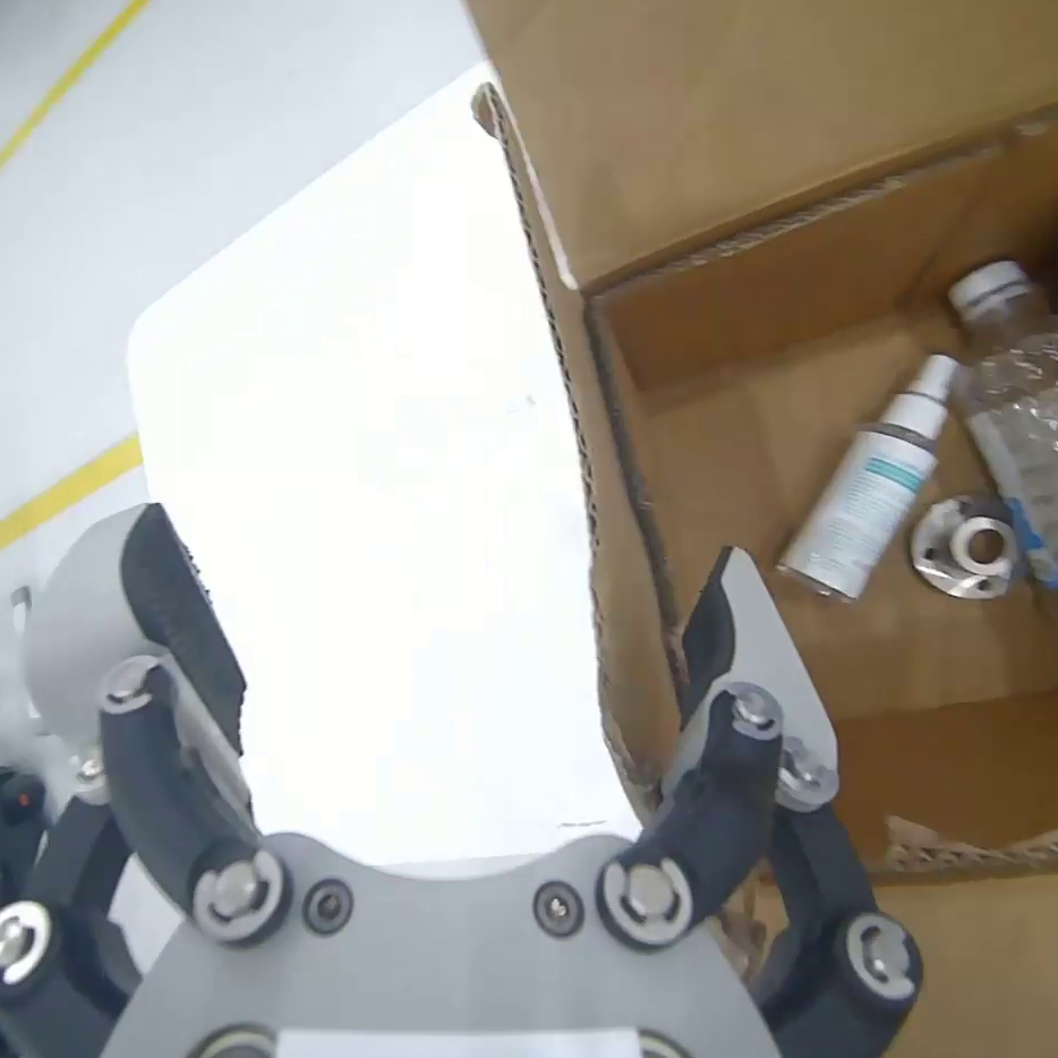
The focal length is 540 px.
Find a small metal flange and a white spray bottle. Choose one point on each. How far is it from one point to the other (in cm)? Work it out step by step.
Small metal flange: pixel (969, 547), depth ≈ 27.7 cm
White spray bottle: pixel (865, 491), depth ≈ 27.4 cm
Offset in the image plane ≈ 7.0 cm
Depth offset = 27.7 − 27.4 = 0.3 cm
Distance = √(offset in the image plane² + depth offset²) = √(7.0² + 0.3²) = 7.0 cm
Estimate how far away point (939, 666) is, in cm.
28.8
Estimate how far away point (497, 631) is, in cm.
40.1
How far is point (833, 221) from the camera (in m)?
0.197
